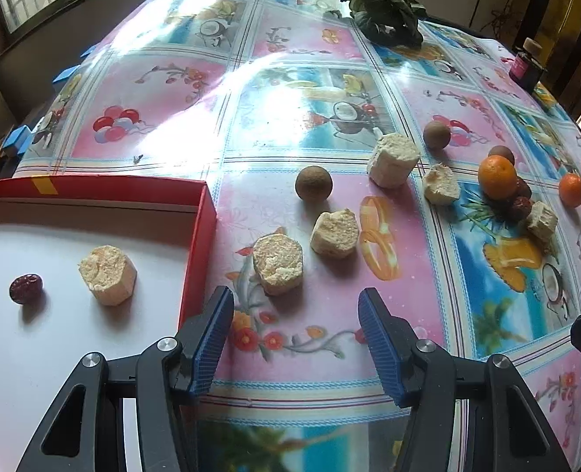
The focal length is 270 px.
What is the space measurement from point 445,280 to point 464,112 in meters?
0.192

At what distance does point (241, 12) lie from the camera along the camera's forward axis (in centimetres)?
25.3

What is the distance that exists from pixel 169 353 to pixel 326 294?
0.084 m

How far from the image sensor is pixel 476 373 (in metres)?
0.065

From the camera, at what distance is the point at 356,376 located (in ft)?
0.380

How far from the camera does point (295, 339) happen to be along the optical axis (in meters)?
0.125

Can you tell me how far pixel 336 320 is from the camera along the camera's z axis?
129 mm

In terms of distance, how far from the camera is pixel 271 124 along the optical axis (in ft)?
0.632

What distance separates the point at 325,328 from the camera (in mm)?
127

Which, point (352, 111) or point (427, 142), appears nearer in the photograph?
point (427, 142)

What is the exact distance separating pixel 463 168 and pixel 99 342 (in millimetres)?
272

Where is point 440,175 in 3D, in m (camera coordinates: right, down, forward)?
(0.099, -0.040, 0.155)

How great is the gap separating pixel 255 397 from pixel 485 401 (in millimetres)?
98

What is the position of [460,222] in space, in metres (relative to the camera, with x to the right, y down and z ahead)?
(0.113, -0.008, 0.155)

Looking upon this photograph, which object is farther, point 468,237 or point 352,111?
point 352,111

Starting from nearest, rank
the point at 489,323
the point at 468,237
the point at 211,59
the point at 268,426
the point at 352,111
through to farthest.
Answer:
the point at 268,426 → the point at 489,323 → the point at 468,237 → the point at 352,111 → the point at 211,59

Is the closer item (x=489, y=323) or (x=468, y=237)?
(x=489, y=323)

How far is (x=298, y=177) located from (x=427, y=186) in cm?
8.5

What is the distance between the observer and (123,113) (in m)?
0.191

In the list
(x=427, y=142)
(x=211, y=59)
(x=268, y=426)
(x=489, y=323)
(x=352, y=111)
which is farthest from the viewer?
(x=211, y=59)

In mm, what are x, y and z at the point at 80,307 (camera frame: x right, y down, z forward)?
(-122, 42, 118)

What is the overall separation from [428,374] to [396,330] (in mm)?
23

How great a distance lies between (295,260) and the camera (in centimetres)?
13.1
